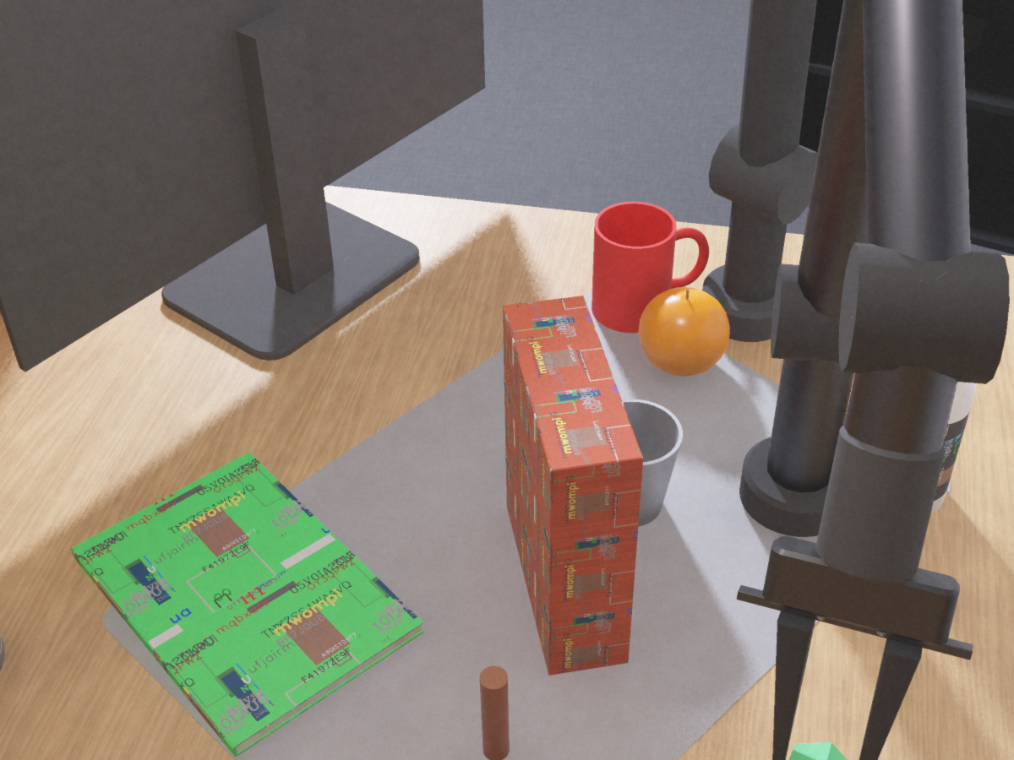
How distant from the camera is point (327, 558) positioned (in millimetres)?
1047

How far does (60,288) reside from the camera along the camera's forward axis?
110.5 cm

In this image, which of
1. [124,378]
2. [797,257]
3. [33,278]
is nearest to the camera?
[33,278]

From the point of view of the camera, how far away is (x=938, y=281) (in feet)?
2.237

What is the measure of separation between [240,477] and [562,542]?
34.8 cm

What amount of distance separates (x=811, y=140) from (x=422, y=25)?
1828 mm

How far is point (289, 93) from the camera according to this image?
1185mm

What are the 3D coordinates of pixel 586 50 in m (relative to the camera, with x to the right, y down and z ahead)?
(0.197, -0.821, 3.350)

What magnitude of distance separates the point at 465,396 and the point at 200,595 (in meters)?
0.306

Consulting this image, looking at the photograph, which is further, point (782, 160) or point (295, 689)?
point (782, 160)

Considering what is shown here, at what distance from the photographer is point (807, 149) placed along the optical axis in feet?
3.785

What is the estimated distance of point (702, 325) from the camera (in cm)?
117.1

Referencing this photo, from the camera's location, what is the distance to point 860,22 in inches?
30.98

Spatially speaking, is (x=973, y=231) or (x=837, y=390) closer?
(x=837, y=390)

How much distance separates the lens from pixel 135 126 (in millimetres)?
1098

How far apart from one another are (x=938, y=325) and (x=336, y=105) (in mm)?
749

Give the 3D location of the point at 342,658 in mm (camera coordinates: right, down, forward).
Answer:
(-119, 202, 975)
